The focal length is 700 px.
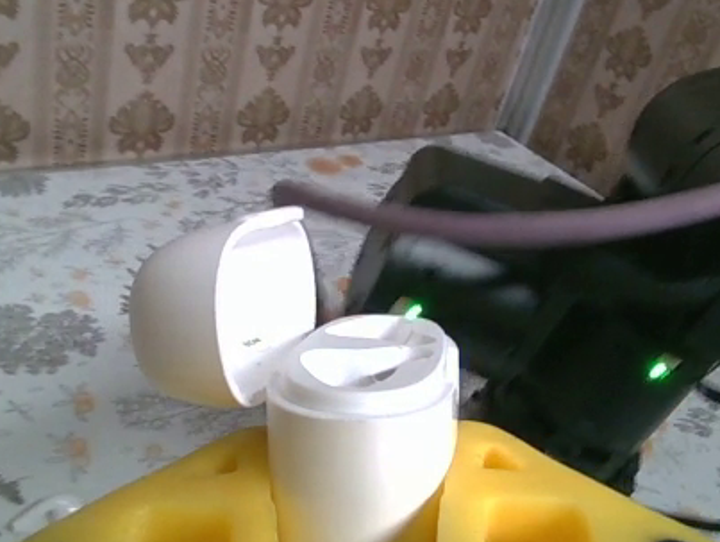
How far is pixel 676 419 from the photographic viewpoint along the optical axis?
55.2 cm

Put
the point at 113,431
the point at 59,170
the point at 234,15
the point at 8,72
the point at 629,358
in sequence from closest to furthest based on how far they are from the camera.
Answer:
the point at 629,358 < the point at 113,431 < the point at 8,72 < the point at 59,170 < the point at 234,15

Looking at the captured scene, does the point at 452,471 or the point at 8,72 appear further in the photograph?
the point at 8,72

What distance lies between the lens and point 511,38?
3.094ft

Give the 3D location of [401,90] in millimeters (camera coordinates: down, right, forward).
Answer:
(-231, 52, 875)

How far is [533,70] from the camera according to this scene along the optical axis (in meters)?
0.98

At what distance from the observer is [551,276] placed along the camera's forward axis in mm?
223

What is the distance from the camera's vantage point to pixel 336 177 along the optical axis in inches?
29.26

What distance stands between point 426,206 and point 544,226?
0.05 meters

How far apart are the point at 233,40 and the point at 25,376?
0.41 metres

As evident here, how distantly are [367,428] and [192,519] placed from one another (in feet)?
0.07

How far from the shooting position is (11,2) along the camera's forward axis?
1.795 feet

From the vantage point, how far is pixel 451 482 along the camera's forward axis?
0.249ft

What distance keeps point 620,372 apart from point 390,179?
55.3 cm

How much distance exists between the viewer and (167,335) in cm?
7.4

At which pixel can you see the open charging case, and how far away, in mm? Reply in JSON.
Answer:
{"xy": [356, 408], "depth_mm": 70}

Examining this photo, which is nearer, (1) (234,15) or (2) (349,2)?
(1) (234,15)

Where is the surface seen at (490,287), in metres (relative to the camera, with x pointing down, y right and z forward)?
(0.005, 0.042, 0.227)
